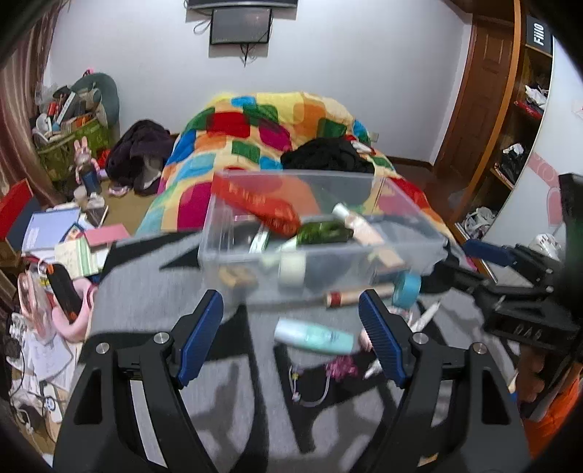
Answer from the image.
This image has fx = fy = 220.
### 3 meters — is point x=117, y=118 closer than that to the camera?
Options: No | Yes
Yes

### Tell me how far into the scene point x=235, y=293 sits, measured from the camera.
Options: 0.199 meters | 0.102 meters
0.199 meters

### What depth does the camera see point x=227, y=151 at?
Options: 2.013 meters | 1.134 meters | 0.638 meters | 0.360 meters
0.638 meters

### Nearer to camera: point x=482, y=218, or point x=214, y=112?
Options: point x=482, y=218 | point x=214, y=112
point x=214, y=112

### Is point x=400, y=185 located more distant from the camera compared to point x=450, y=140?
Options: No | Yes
No

